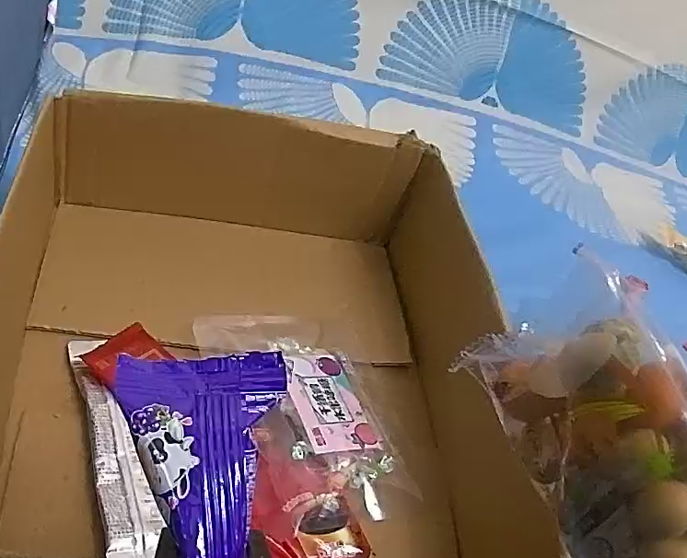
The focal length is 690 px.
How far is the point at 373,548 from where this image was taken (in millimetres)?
362

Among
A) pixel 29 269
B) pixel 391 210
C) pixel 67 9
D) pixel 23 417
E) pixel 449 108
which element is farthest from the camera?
pixel 449 108

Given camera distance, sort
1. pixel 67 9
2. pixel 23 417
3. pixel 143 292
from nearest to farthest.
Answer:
pixel 23 417 < pixel 143 292 < pixel 67 9

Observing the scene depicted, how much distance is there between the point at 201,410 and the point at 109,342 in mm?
290

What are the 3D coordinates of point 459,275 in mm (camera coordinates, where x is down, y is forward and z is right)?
(-3, 441, 76)

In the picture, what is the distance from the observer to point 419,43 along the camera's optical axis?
0.739 meters

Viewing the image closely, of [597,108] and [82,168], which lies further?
[597,108]

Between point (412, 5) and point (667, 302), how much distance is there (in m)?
0.415

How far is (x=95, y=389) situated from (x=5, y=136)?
264mm

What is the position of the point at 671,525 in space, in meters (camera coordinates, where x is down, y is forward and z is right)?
(0.051, 0.133, 0.076)

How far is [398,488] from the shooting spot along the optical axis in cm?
39.6

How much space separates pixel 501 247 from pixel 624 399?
52.8 centimetres

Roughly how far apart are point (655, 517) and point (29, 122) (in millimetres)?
603

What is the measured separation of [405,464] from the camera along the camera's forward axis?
41.3cm

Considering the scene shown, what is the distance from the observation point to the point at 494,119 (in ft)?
2.583

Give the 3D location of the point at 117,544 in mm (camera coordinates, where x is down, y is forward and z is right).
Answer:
(130, 305, -109)

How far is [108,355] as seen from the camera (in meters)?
0.388

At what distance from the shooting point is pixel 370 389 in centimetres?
44.9

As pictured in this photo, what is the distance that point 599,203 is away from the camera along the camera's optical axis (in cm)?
77.6

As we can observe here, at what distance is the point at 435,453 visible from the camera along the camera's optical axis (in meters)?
0.424

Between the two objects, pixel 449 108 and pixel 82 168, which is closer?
pixel 82 168

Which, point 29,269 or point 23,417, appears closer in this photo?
point 23,417

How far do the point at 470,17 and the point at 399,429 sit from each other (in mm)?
512
